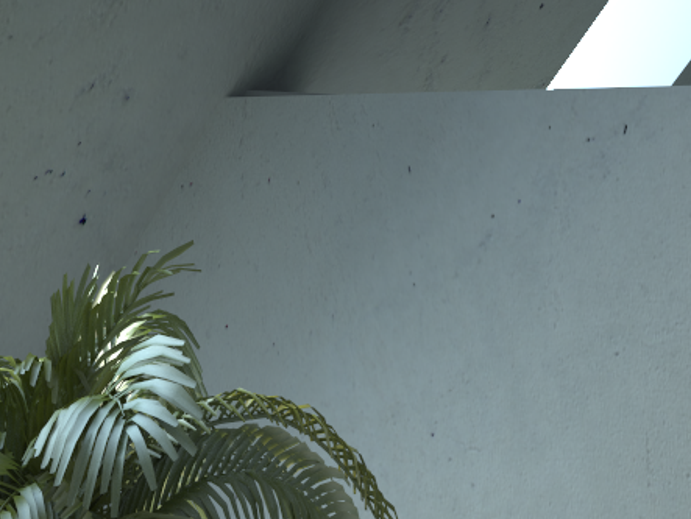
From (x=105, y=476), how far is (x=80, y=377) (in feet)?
1.09

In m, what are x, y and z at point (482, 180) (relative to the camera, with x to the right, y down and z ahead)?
(0.26, -0.15, 2.63)

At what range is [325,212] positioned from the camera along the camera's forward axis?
285 centimetres

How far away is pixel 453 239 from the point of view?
266 cm

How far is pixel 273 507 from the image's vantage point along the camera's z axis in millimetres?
1891

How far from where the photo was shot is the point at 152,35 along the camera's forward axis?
2757 millimetres

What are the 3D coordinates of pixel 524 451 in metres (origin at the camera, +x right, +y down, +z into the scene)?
(0.33, 0.36, 2.55)

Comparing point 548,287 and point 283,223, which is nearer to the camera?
point 548,287

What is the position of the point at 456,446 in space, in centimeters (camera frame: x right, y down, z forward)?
(21, 36, 264)

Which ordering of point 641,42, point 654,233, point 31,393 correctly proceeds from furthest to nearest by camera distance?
point 641,42, point 654,233, point 31,393

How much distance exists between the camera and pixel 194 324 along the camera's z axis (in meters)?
3.05

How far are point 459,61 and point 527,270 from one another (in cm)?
50

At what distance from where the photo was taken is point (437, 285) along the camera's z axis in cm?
268

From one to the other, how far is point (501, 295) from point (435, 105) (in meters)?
0.40

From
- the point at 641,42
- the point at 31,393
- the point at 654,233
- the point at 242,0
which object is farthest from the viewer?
the point at 242,0

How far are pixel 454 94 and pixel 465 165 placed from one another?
14 cm

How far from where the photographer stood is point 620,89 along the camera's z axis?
247 centimetres

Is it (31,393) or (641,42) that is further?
(641,42)

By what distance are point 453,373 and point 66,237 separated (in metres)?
0.91

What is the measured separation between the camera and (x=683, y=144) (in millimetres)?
2395

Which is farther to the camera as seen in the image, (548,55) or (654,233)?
(548,55)

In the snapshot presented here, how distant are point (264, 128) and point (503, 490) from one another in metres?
0.93

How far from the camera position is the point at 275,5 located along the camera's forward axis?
293 cm
